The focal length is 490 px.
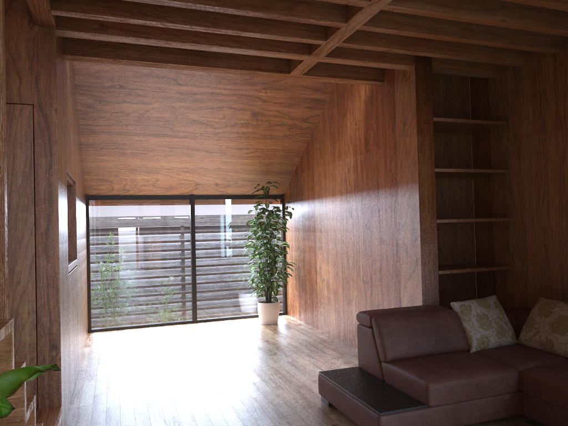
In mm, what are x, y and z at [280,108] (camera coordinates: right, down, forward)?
(-119, -1093, 5029)

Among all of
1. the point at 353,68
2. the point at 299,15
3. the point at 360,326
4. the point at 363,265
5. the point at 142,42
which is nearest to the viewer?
the point at 299,15

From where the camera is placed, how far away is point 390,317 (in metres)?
3.11

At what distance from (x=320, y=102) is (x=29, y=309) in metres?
3.38

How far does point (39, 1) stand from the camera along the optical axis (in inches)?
96.8

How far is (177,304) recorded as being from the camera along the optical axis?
592 centimetres

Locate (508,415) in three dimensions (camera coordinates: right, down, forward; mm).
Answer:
(1209, 1114, 2742)

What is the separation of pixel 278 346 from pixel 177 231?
6.78 feet

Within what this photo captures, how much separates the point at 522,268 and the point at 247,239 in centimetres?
340

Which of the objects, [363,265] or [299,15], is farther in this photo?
[363,265]

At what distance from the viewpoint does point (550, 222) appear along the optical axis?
3513 millimetres

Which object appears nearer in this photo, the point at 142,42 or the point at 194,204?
the point at 142,42

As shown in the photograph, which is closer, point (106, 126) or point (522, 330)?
point (522, 330)

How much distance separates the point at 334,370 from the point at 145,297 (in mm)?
3260

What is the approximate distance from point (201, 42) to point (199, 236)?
329 centimetres

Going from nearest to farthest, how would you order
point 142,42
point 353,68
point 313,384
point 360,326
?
point 142,42 → point 360,326 → point 313,384 → point 353,68

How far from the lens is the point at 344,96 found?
4.70m

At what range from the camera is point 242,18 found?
2.90 m

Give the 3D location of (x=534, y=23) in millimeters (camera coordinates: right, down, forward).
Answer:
(1450, -1154, 2942)

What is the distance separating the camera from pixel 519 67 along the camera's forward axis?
12.3 ft

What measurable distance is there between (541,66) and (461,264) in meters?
1.64

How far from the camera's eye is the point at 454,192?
13.7 feet

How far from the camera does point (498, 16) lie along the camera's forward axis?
2849 mm
